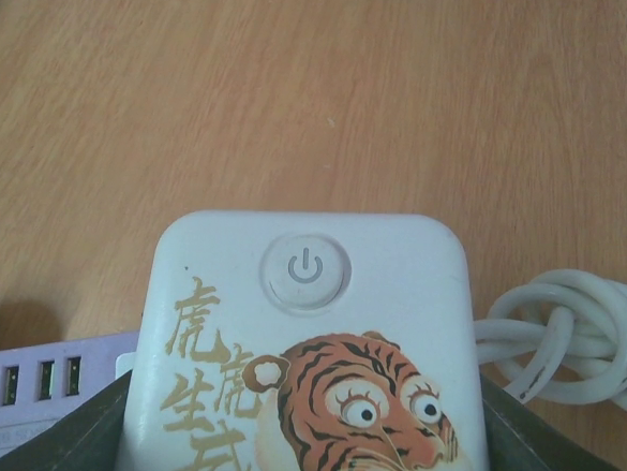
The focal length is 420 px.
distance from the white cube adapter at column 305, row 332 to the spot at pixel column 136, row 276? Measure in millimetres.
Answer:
Around 139 millimetres.
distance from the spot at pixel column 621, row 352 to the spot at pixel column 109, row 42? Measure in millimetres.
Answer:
Around 279 millimetres.
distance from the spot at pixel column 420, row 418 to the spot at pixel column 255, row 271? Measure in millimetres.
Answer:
Around 34 millimetres.
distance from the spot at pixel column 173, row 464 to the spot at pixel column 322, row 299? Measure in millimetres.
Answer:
Around 32 millimetres.
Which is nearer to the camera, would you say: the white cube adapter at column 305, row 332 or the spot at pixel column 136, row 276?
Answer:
The closer one is the white cube adapter at column 305, row 332.
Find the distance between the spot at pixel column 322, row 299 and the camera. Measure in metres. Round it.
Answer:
About 0.07 metres from the camera.
